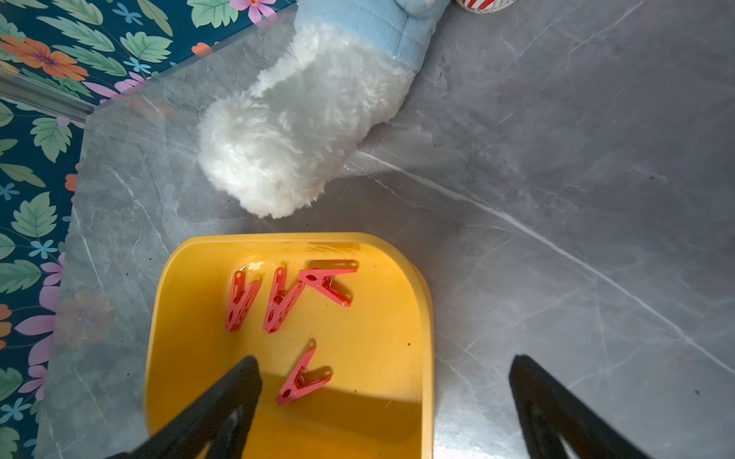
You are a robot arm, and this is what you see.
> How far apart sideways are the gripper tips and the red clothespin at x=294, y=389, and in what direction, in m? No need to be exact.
left by 0.07
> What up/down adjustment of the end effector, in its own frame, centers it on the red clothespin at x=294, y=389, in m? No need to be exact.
down by 0.13
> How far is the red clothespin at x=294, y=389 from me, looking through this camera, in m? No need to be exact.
0.22
